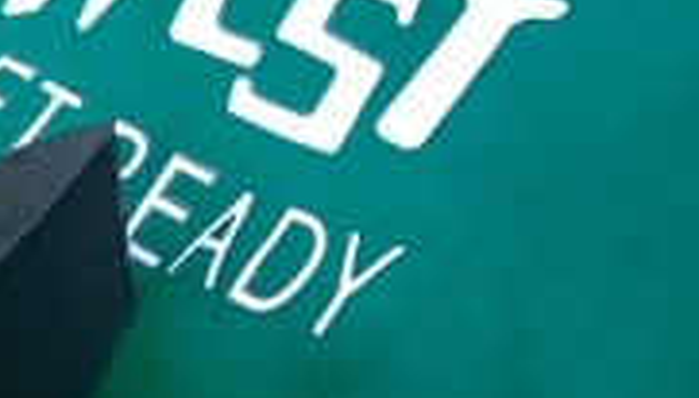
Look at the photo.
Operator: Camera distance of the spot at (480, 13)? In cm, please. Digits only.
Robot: 12.9
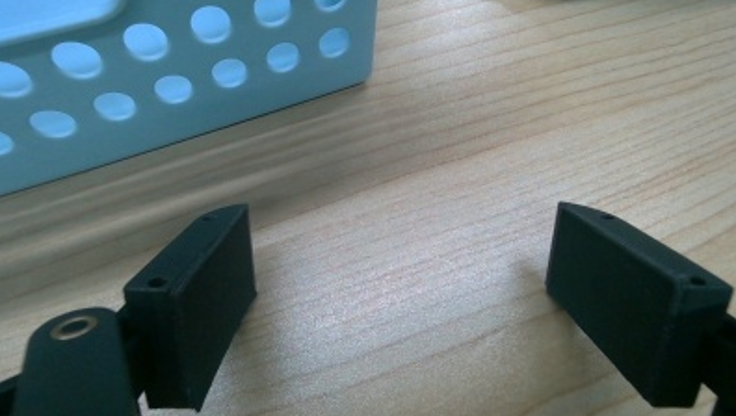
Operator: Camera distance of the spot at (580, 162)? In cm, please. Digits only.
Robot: 12.4
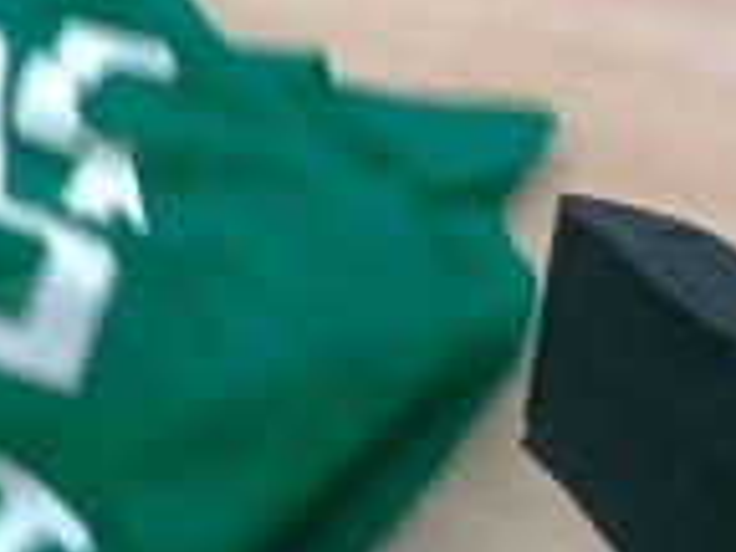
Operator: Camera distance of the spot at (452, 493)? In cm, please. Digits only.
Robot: 21.1
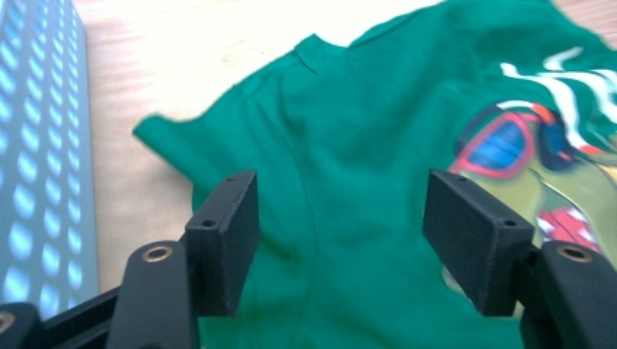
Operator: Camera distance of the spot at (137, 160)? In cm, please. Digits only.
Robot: 17.9
